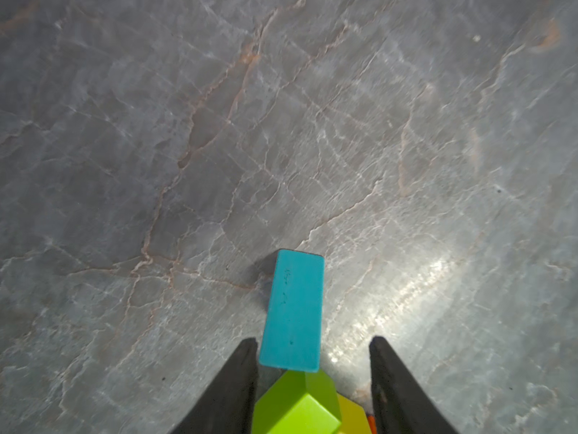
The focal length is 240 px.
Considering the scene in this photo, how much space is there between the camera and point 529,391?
0.165 m

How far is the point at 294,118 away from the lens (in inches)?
5.51

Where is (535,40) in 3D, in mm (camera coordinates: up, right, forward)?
(99, 148, 132)

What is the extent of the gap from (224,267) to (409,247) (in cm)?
11.6

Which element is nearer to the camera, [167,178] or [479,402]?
[167,178]

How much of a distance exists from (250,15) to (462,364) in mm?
246

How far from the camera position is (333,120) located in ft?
0.459

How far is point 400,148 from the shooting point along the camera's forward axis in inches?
5.58

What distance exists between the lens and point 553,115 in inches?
5.44

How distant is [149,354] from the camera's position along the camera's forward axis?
0.526 ft

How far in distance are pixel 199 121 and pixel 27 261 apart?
0.123 m

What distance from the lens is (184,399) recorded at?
0.540 feet

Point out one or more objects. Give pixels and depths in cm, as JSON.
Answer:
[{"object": "green brick", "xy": [296, 406], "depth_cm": 13.2}, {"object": "teal triangle", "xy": [295, 311], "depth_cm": 12.6}]

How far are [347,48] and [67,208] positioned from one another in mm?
178

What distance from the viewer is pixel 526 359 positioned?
0.529 ft

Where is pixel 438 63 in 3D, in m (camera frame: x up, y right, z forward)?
(0.084, 0.088, 0.135)
